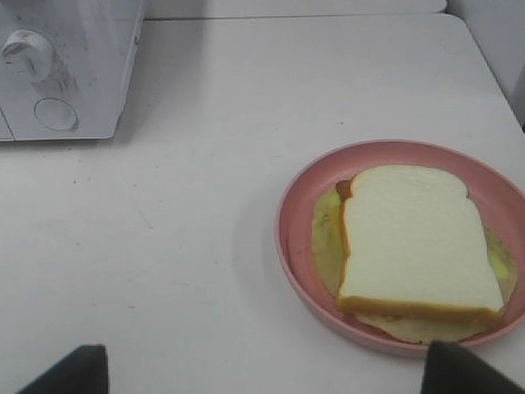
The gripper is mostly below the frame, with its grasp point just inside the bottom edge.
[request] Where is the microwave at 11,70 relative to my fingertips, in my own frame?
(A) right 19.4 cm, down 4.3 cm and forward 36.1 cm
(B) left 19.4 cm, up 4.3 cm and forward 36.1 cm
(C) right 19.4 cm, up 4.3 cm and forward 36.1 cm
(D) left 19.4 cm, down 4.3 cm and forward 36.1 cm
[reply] B
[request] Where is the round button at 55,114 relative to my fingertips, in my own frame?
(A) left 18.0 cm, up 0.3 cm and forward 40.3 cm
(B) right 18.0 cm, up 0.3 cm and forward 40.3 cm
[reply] A
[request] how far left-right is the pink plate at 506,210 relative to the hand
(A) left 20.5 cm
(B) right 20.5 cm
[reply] B
